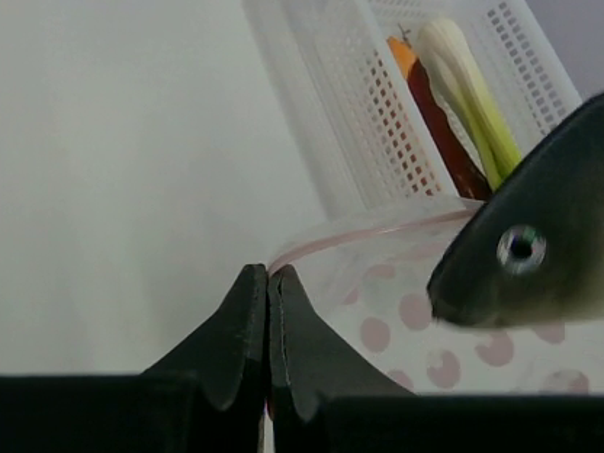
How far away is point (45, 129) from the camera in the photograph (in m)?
0.386

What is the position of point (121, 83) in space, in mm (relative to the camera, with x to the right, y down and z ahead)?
(-142, -112, 433)

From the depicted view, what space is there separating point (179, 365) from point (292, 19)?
54.1 centimetres

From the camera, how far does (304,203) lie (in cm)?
48.8

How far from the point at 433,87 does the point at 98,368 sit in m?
0.456

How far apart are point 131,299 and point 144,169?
0.101 meters

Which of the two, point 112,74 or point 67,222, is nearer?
point 67,222

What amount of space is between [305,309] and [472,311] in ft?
0.202

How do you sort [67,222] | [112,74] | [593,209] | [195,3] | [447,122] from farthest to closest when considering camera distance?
[447,122] → [195,3] → [112,74] → [67,222] → [593,209]

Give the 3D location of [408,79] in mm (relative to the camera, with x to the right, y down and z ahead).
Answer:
(108, -151, 583)

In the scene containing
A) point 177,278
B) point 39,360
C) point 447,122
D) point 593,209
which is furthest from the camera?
point 447,122

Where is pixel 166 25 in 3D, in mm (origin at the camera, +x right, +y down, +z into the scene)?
(-118, -175, 480)

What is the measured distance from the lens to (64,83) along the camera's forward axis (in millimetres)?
407

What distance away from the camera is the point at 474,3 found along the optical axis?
25.11 inches

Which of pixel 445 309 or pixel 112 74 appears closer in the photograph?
pixel 445 309

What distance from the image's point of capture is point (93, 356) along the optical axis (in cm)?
34.9

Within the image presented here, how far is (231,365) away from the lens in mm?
83

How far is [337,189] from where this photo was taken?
0.515 meters

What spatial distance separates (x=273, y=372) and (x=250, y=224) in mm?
371

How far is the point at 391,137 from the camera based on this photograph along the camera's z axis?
0.486 m

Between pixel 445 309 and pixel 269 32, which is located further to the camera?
pixel 269 32

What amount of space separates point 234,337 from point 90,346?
28.8 cm

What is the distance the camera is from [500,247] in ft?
0.479
